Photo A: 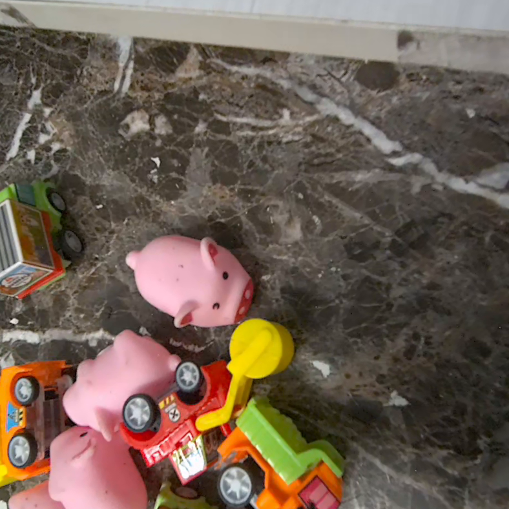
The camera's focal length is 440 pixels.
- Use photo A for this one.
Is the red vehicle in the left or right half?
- Left.
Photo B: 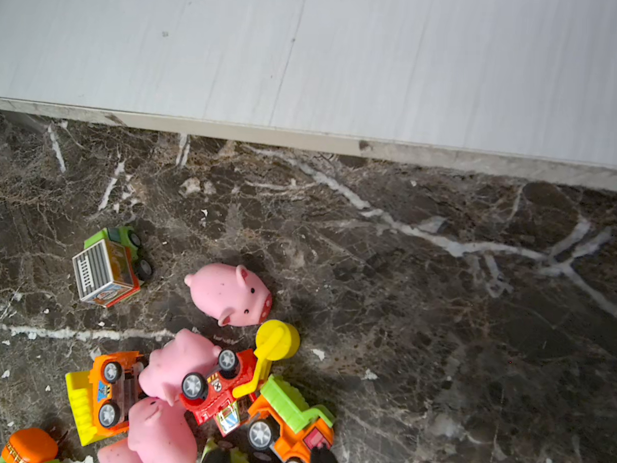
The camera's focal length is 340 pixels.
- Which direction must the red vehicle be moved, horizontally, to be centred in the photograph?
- Right.
